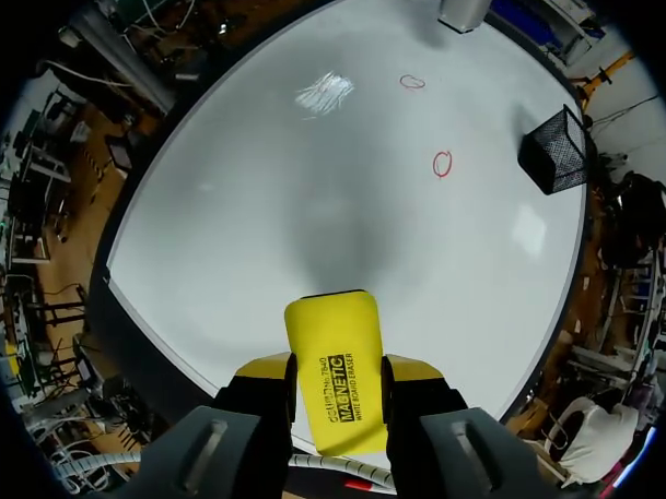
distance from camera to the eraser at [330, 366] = 10.0 cm
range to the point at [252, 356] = 20.4 cm
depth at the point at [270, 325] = 20.6 cm
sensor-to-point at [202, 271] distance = 21.1 cm
